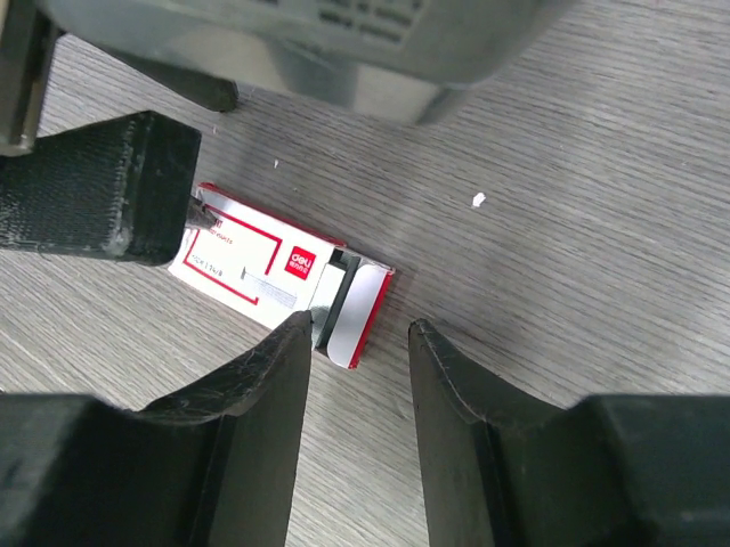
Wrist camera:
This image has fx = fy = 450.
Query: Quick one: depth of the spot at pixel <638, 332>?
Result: approximately 13.4 centimetres
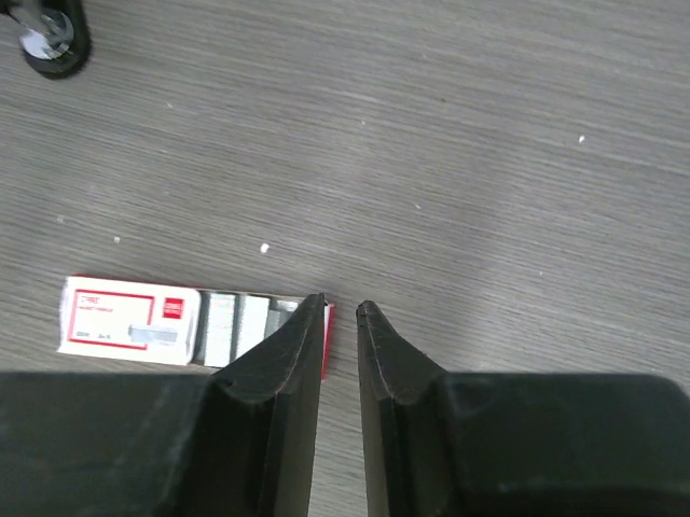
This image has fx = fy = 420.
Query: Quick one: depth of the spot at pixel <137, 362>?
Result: approximately 21.7 centimetres
